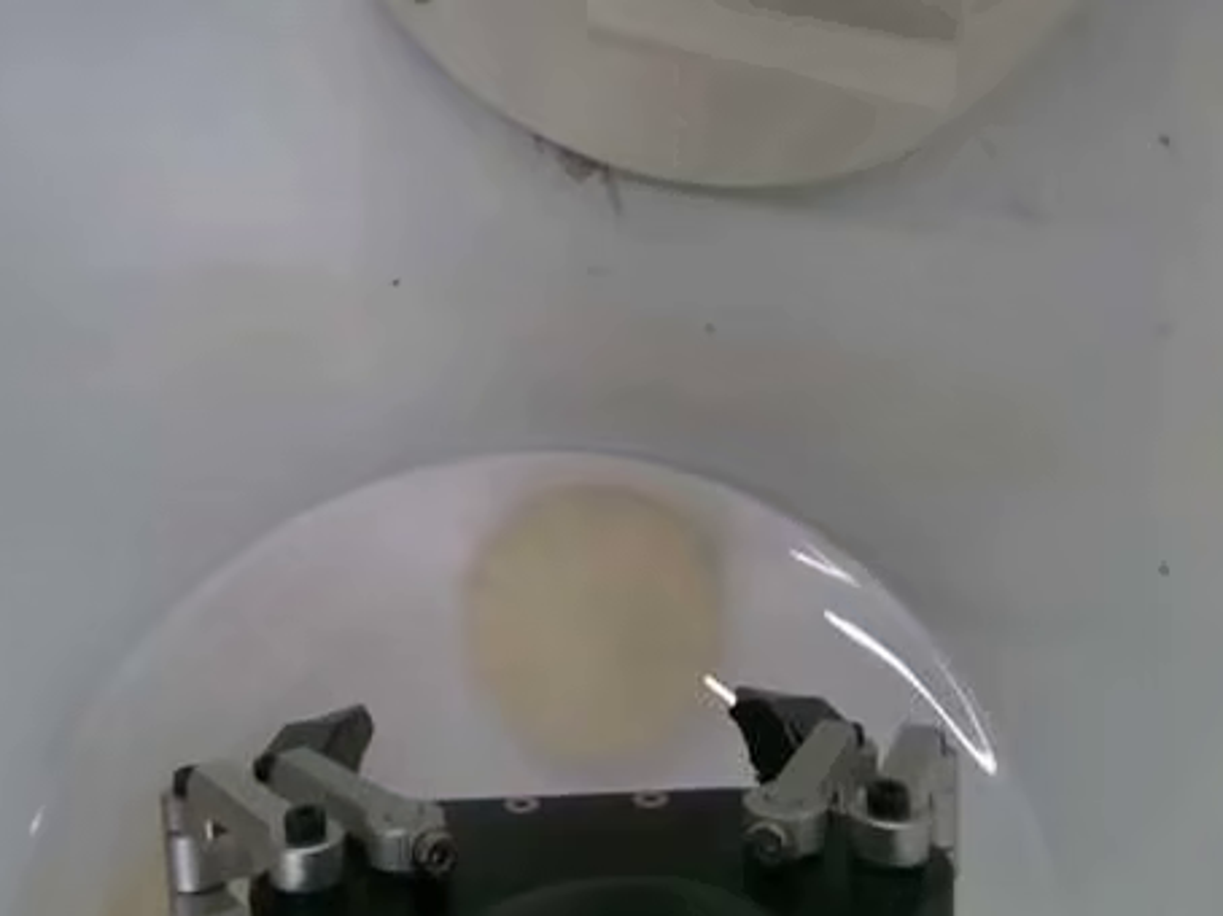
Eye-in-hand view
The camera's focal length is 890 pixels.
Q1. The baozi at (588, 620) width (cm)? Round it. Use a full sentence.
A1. The baozi at (588, 620) has a width of 9 cm.

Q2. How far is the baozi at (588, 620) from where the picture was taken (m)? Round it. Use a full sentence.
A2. The distance from the camera to the baozi at (588, 620) is 0.30 m.

